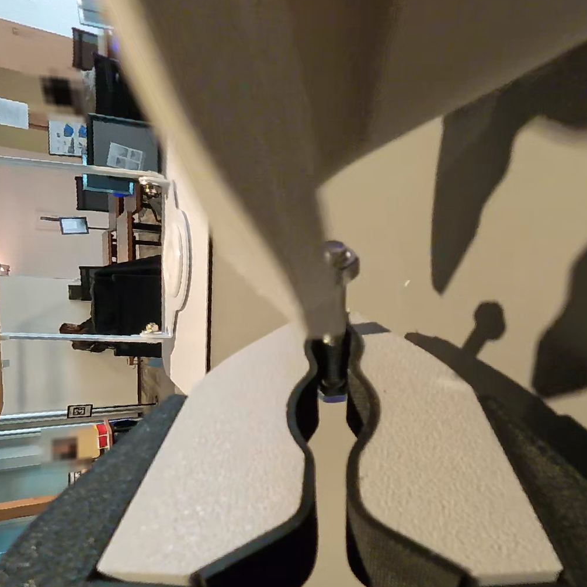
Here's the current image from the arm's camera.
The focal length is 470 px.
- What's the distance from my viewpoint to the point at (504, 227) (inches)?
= 4.7
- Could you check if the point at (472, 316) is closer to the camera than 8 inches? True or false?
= True
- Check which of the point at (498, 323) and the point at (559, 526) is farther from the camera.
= point at (498, 323)
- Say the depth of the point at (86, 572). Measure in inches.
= 2.4
